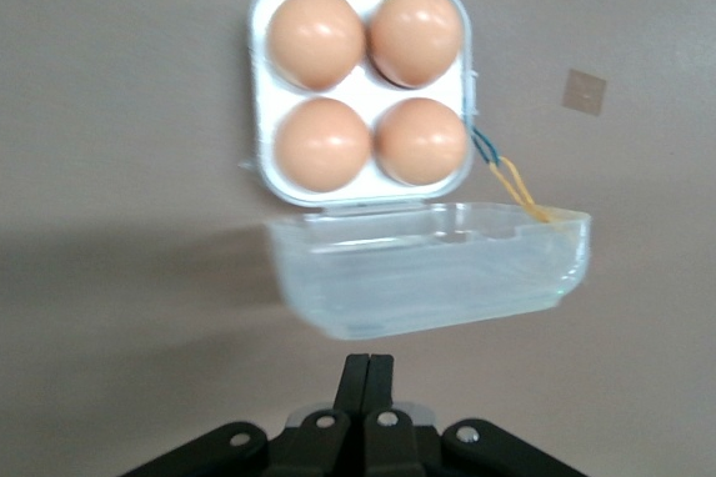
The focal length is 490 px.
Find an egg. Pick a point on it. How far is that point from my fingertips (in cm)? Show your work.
Where the fingertips would meet: pixel (369, 383), depth ≈ 16.4 cm
Egg: pixel (316, 33), depth ≈ 18.7 cm
Ahead = object depth - fingertip depth = 18.7 - 16.4 = 2.3 cm
Right of the fingertips ≈ -2.2 cm
Down from the fingertips ≈ -12.7 cm
Distance = √(ahead² + right² + down²) = √(2.3² + (-2.2)² + (-12.7)²) = 13.1 cm
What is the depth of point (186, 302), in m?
0.237
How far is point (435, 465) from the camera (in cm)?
10.7
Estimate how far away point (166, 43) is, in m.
0.220
